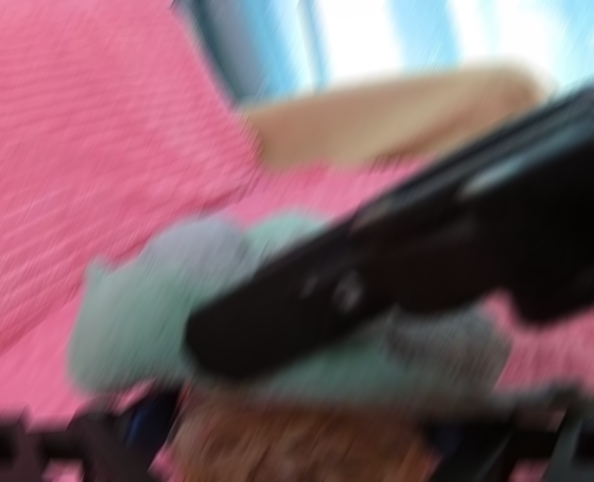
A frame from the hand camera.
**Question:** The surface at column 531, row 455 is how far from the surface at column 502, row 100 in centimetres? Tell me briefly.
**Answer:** Close to 68 cm.

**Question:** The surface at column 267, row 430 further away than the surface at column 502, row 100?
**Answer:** no

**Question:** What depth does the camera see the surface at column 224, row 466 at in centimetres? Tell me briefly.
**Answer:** About 10 cm.

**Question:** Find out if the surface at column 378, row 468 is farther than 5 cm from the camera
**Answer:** yes

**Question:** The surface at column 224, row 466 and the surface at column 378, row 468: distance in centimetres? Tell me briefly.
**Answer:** They're about 4 cm apart.

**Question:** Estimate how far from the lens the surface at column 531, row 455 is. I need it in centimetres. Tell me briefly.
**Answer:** I'd say 8 cm.

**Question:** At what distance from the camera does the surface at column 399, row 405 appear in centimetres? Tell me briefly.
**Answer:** Its depth is about 9 cm.

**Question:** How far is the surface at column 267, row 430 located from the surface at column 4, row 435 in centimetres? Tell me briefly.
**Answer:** About 7 cm, straight-line.

